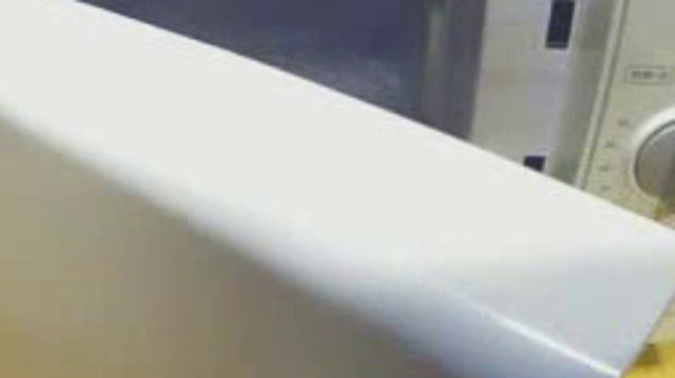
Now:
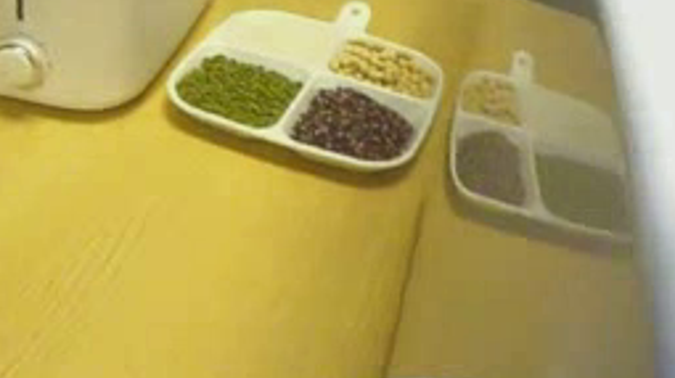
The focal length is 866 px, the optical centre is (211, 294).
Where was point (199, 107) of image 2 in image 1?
out of view
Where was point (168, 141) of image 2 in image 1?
out of view
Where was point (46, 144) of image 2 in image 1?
out of view
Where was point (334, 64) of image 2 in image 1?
out of view
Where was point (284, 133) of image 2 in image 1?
out of view
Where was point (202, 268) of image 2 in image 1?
out of view
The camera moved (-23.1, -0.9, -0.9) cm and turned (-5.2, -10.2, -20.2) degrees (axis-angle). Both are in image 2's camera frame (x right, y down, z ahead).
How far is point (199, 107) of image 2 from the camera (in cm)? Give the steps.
In image 1: out of view, so can't triangulate
Depth by eye ≈ 51.8 cm
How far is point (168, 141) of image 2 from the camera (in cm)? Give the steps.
In image 1: out of view, so can't triangulate
Depth by eye ≈ 50.4 cm
